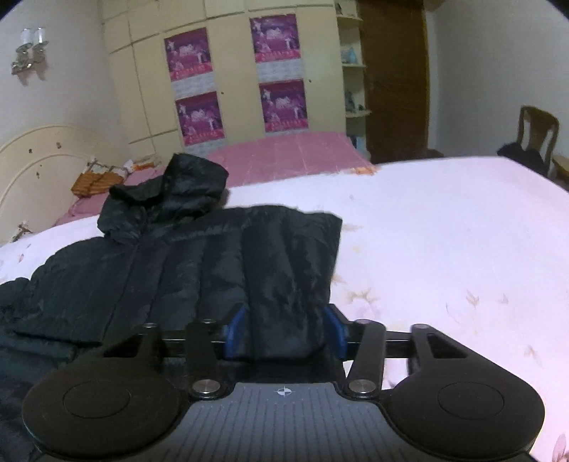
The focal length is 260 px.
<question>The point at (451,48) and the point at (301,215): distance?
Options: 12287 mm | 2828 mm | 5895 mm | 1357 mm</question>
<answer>2828 mm</answer>
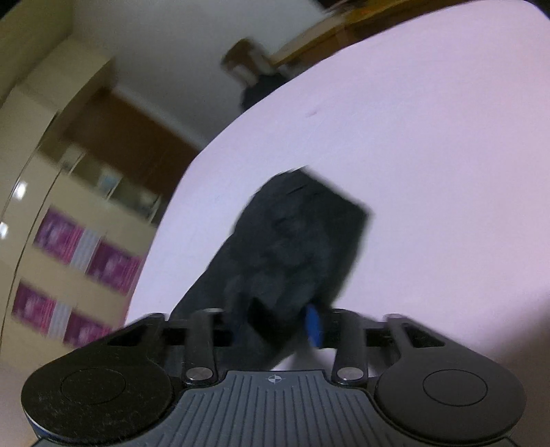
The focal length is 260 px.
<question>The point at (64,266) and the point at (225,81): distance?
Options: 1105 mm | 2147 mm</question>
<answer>2147 mm</answer>
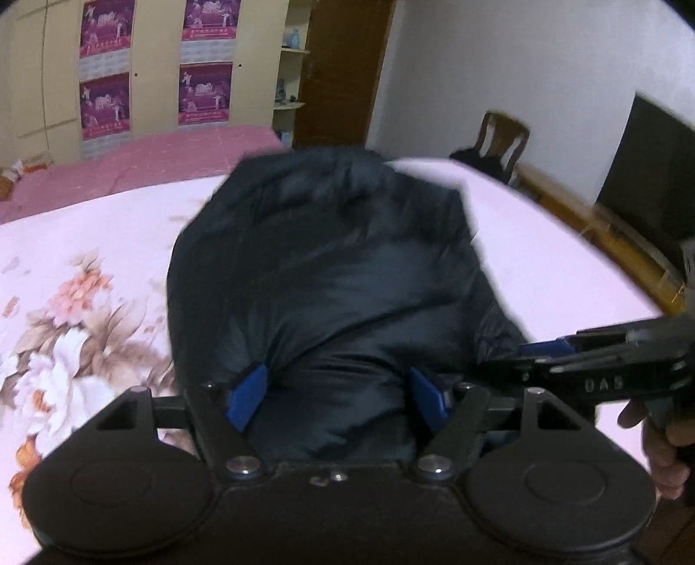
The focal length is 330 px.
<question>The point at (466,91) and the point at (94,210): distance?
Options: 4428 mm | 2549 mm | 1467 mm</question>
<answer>2549 mm</answer>
